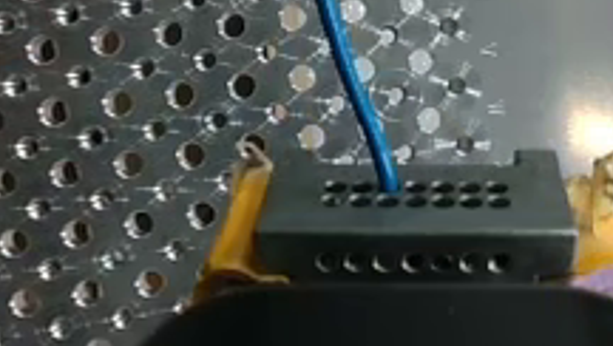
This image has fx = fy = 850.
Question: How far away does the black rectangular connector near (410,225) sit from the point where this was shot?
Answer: 11 centimetres.

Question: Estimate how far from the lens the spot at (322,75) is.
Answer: 28 centimetres.

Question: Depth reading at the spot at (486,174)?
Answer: 12 centimetres.

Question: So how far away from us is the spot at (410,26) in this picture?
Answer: 28 centimetres.

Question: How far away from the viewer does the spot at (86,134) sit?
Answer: 29 centimetres.

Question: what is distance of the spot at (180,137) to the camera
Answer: 29 centimetres.

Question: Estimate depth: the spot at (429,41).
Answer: 28 centimetres.

